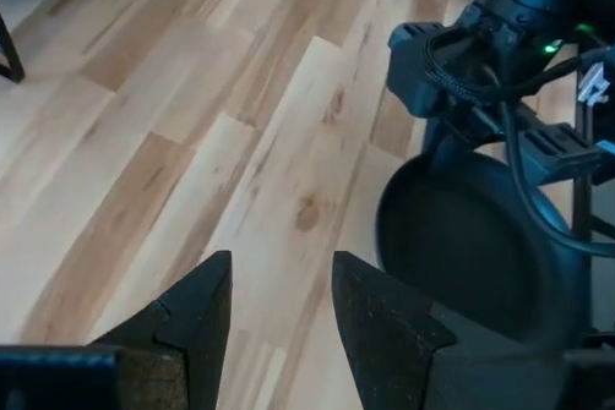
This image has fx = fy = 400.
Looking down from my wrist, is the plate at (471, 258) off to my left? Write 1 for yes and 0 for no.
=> 0
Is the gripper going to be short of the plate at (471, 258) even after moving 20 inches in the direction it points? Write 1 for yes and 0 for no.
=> 0
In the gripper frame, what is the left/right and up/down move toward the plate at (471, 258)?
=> right by 7.4 inches; down by 4.6 inches
